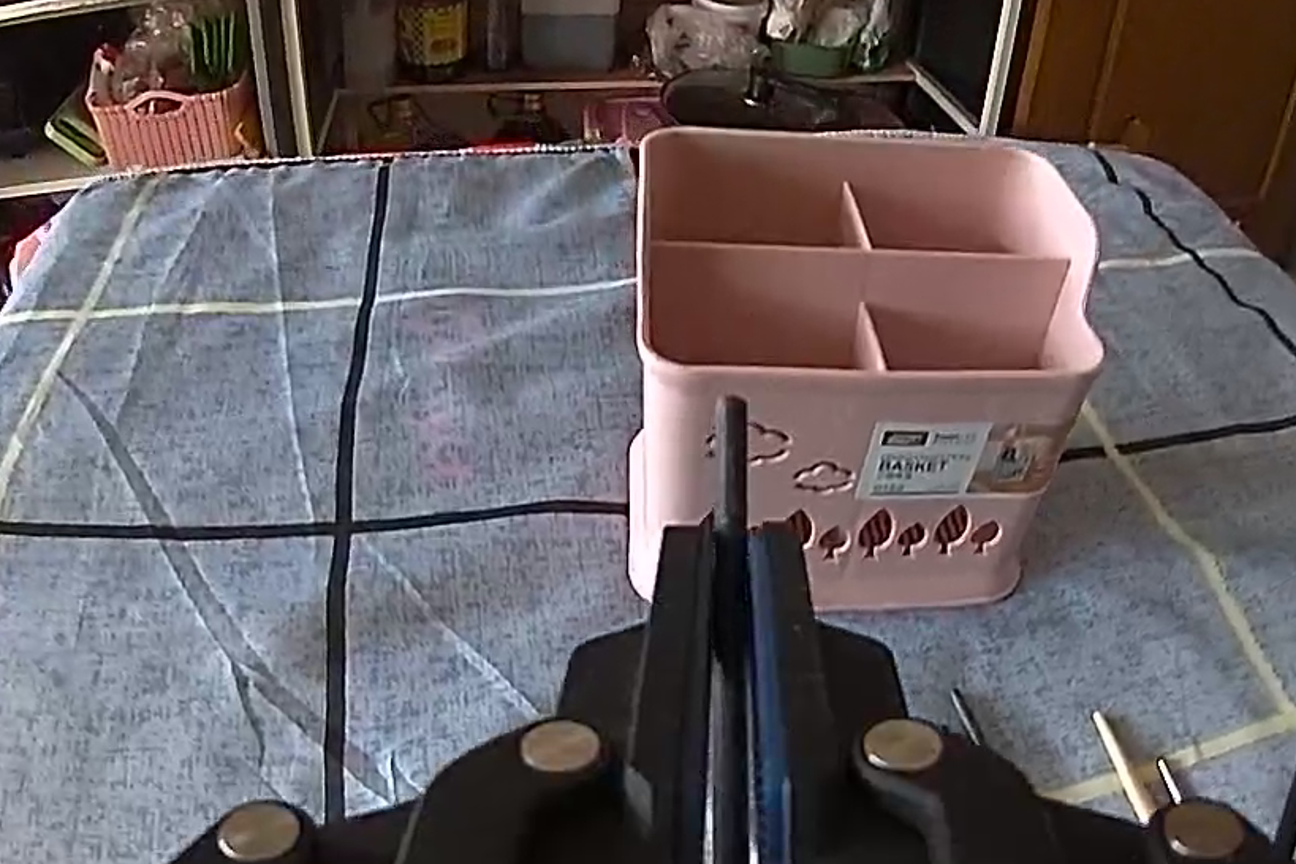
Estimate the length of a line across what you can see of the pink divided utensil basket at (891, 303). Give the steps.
Real span ≈ 16.9 cm
Opposite edges: (860, 607), (874, 139)
Span in pixels = √((874 − 860)² + (607 − 139)²) = 468 px
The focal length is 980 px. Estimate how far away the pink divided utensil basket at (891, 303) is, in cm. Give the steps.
Distance from the camera = focal length × real span / span in pixels = 980 × 16.9 / 468 = 35.4 cm
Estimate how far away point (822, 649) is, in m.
0.099
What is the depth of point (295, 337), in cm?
43.8
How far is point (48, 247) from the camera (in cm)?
48.0
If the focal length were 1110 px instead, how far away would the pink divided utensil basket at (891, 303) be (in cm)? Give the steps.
Distance from the camera = focal length × real span / span in pixels = 1110 × 16.9 / 468 = 40.1 cm
